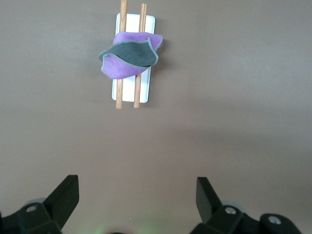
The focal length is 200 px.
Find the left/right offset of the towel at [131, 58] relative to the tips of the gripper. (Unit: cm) Close to 3.2 cm to the left.
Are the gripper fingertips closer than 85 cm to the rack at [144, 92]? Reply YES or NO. YES
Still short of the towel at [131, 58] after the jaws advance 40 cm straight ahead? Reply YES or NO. NO
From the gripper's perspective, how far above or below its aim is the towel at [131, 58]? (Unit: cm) Go 15.4 cm up.
